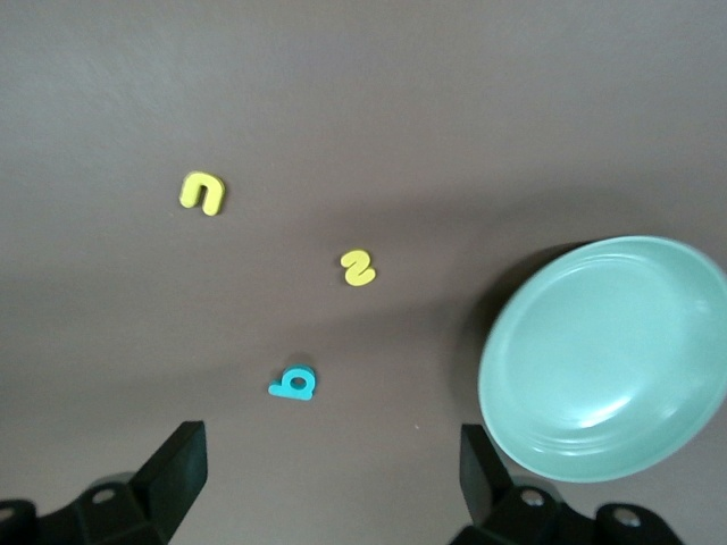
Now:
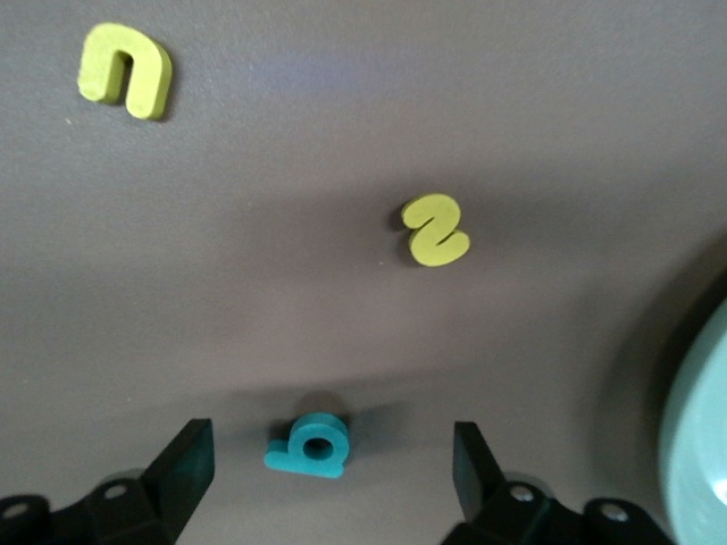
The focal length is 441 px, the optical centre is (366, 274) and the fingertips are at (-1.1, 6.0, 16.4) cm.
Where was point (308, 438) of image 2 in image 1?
[292, 377]
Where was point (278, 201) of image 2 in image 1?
[276, 252]
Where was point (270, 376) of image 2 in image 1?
[271, 343]
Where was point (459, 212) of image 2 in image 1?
[369, 259]
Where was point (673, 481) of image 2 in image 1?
[481, 389]
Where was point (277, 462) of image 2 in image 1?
[275, 391]
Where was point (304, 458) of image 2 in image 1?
[290, 388]
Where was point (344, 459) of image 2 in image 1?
[313, 389]
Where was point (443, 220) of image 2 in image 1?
[361, 263]
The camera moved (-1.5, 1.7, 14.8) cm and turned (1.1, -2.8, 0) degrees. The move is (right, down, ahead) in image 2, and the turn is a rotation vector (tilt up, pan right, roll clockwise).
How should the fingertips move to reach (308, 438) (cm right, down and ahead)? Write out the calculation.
Match in image 1: (292, 377)
Lens distortion: small
Without the rotation = (292, 377) rotated by (-1.1, 2.8, 0) degrees = (314, 385)
Disparity in y = 385 - 438 = -53 px
Pixels from centre = 385 - 274 = 111 px
Depth = (focal length · move down - pixels from centre · move ahead) / disparity = (441 · 1.7 - 111 · 14.8) / (-53) = (749.7 - 1642.8) / (-53) = -893.1 / (-53) = 16.9 cm
Right of the camera = (x - centre x) · depth / focal length = (308 - 366) · 16.9 / 441 = -2.2 cm
Down from the camera = (y - centre y) · depth / focal length = (438 - 274) · 16.9 / 441 = 6.3 cm
From the fingertips = (right, down, depth) - fingertips = (-2.2, 6.3, 16.9) - (-1.1, 6.0, 16.4) = (-1.1, 0.3, 0.5) cm
Would the fingertips close on that exact spot? yes
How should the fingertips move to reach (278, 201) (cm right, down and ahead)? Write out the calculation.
Match in image 1: (276, 252)
Lens distortion: small
Without the rotation = (276, 252) rotated by (-1.1, 2.8, 0) degrees = (298, 261)
Disparity in y = 261 - 201 = 60 px
Pixels from centre = 261 - 274 = -13 px
Depth = (focal length · move down - pixels from centre · move ahead) / disparity = (441 · 1.7 - (-13) · 14.8) / 60 = (749.7 - (-192.4)) / 60 = 942.1 / 60 = 15.7 cm
Right of the camera = (x - centre x) · depth / focal length = (278 - 366) · 15.7 / 441 = -3.1 cm
Down from the camera = (y - centre y) · depth / focal length = (201 - 274) · 15.7 / 441 = -2.6 cm
From the fingertips = (right, down, depth) - fingertips = (-3.1, -2.6, 15.7) - (-1.1, 6.0, 16.4) = (-2.0, -8.6, -0.7) cm
Would the fingertips close on that exact spot? no
